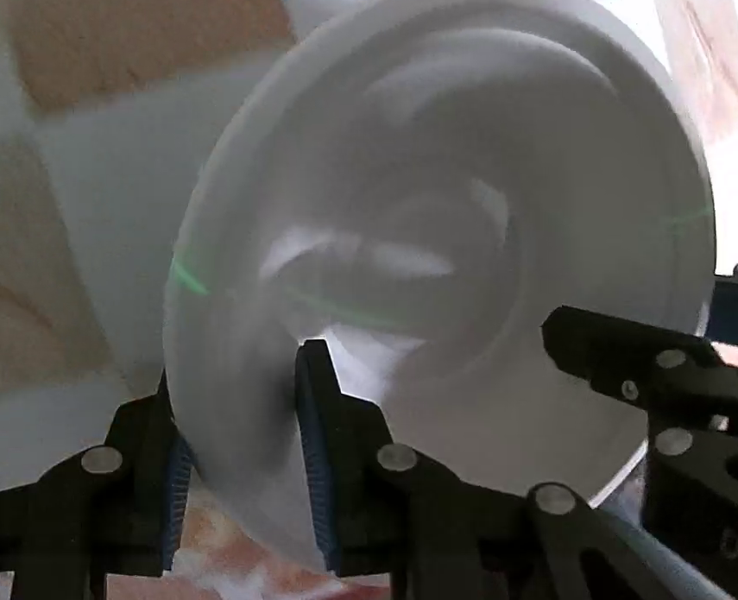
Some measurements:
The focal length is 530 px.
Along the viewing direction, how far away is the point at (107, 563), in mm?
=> 65 mm
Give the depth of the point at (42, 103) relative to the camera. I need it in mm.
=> 92 mm
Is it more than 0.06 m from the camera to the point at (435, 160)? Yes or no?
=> yes
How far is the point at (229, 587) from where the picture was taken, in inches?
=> 5.6 in
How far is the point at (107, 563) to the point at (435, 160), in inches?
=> 4.3 in
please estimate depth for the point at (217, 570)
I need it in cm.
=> 13.8 cm
